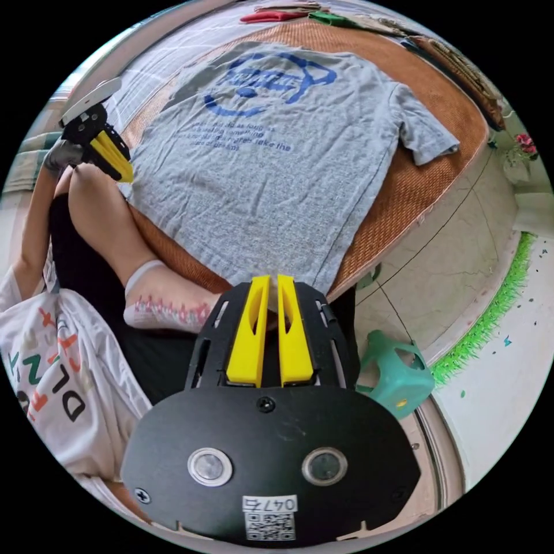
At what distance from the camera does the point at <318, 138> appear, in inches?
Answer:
6.4 inches
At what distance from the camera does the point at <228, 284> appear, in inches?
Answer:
8.6 inches
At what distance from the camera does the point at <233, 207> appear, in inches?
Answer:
7.9 inches
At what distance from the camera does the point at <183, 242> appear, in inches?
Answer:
8.8 inches
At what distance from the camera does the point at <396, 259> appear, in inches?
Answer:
26.3 inches
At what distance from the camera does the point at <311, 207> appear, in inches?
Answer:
7.2 inches
